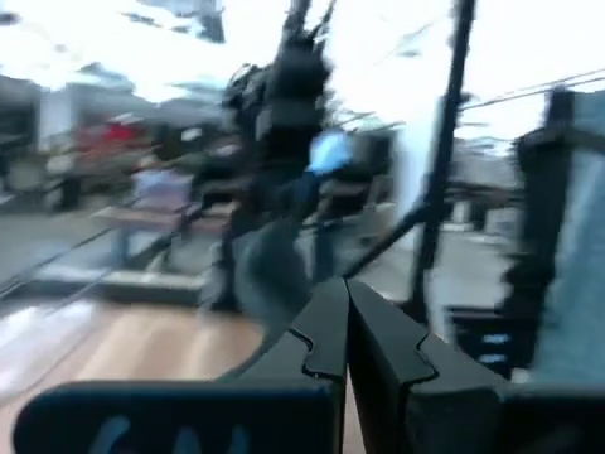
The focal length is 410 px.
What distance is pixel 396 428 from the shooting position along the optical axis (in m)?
0.06

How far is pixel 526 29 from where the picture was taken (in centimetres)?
287.5

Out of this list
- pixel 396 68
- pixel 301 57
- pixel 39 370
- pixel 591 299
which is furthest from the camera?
pixel 396 68

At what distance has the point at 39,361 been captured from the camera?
52.9 cm

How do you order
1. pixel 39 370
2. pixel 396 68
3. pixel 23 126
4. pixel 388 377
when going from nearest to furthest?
1. pixel 388 377
2. pixel 39 370
3. pixel 396 68
4. pixel 23 126

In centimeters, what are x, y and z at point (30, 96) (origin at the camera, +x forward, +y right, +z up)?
(420.9, -275.6, 132.4)

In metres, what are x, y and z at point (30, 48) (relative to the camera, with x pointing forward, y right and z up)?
(4.097, -2.681, 1.761)

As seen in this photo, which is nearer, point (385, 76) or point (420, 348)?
point (420, 348)

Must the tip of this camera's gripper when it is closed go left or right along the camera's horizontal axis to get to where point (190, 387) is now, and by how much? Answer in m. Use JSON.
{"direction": "left", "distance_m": 0.023}

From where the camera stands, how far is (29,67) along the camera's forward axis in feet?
13.59

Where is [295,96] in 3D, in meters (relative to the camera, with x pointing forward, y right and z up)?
(0.427, -0.007, 0.136)

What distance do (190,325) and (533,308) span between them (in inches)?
27.49

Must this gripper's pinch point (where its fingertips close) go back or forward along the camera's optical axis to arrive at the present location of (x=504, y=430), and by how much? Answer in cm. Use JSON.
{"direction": "back", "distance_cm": 7.3}

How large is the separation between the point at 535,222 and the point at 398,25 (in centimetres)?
341.5

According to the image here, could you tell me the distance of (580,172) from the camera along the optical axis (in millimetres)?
808

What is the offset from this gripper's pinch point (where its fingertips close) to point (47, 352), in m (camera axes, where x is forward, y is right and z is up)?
(0.442, -0.355, -0.148)

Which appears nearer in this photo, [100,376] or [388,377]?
[388,377]

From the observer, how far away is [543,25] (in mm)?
2820

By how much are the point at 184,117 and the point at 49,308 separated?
3908 mm

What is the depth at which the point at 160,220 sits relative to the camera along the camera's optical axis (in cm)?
196.4

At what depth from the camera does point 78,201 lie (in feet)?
14.51

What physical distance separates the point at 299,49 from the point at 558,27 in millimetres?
3195

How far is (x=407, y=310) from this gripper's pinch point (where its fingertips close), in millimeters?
749

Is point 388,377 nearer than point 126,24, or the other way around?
point 388,377

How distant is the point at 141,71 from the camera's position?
4.21 m

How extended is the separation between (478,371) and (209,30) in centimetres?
457.7

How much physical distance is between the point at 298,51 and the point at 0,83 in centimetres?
497.0
